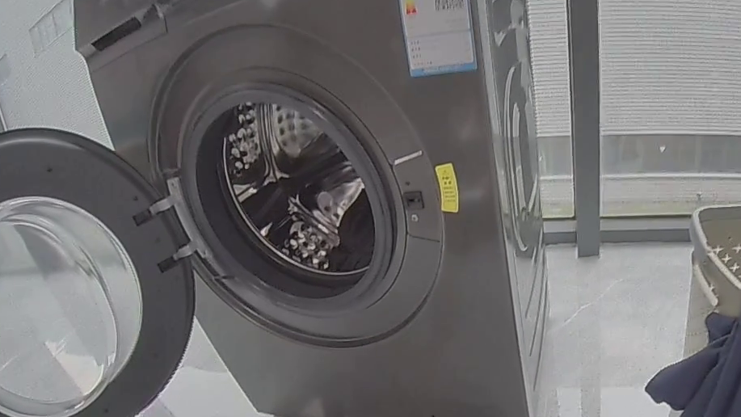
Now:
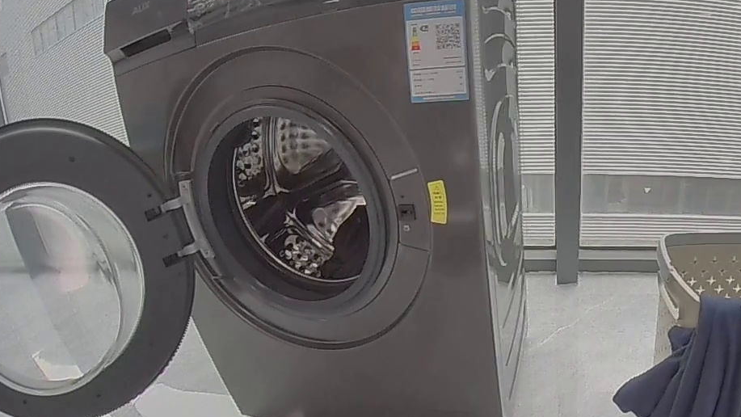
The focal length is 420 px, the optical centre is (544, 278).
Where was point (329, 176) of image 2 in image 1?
[331, 158]
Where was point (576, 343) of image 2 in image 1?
[601, 321]
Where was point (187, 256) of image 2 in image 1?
[183, 259]
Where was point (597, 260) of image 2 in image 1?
[620, 231]
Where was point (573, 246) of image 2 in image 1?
[593, 216]
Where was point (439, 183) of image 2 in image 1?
[448, 167]
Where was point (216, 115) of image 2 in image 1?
[198, 104]
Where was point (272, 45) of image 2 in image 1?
[250, 22]
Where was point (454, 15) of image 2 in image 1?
out of view
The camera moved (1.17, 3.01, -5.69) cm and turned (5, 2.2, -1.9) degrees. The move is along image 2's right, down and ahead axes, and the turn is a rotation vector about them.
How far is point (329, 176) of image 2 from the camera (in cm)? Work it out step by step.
In image 1: (331, 158)
Lens distortion: too large to triangulate
Depth ≈ 79.0 cm
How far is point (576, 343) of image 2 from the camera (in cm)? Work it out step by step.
In image 1: (601, 321)
Lens distortion: small
Corrected for the turn = (601, 321) rotated by (-5, -2.2, 1.9) degrees = (583, 360)
Parallax in y = 360 − 343 = 17 px
Pixels from centre = 360 − 278 = 82 px
Depth = (focal length × move down − pixels from centre × move ahead) ÷ parallax = (420 × 3.01 − 82 × (-5.69)) ÷ 17 = (1264.2 − (-466.58)) ÷ 17 = 1730.78 ÷ 17 = 101.8 cm
